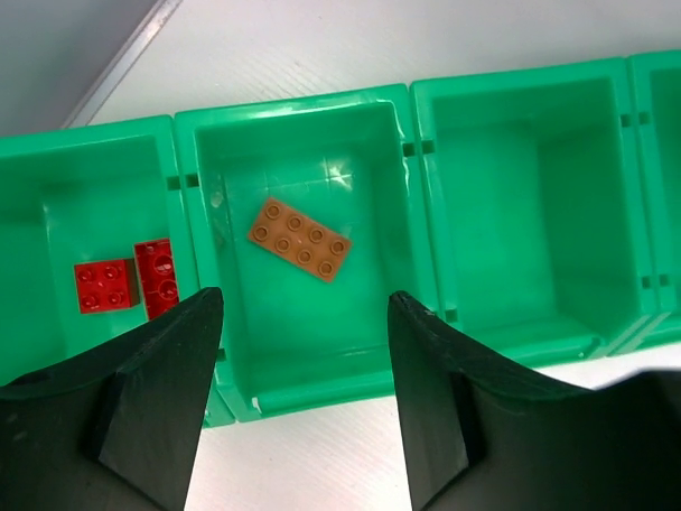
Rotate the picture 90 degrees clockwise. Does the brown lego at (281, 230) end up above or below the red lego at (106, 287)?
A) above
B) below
B) below
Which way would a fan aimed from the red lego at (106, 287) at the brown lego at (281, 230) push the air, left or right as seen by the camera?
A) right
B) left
A) right
